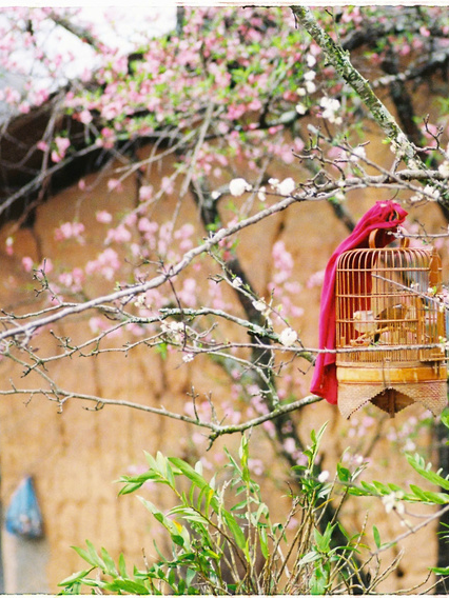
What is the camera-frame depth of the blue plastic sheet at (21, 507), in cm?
1347.2
